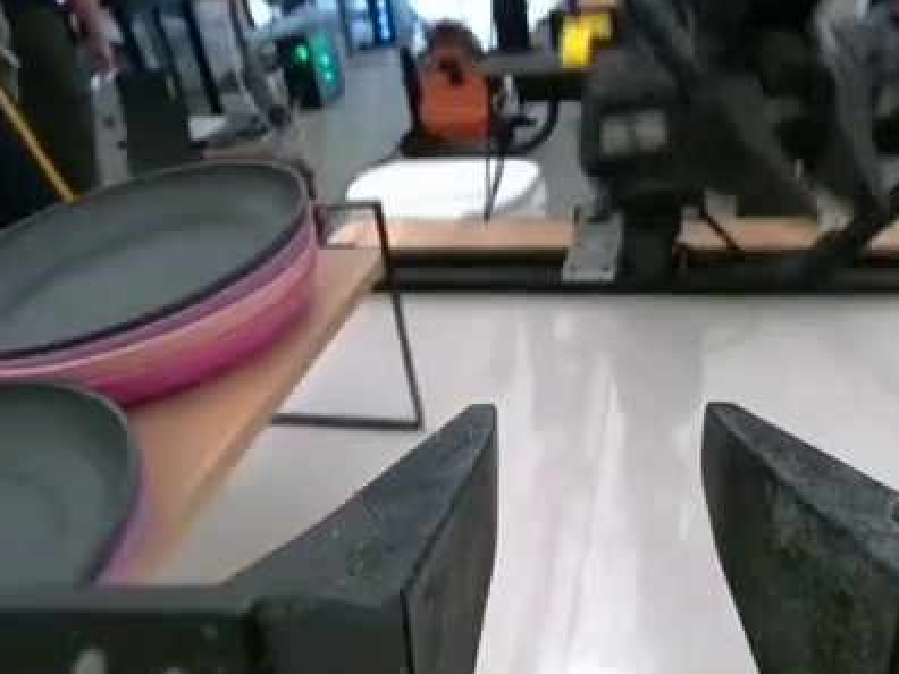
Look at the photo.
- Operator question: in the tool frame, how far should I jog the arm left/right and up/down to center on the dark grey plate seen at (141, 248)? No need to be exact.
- Left 24 cm and down 5 cm.
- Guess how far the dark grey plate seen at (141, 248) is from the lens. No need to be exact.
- Roughly 43 cm.
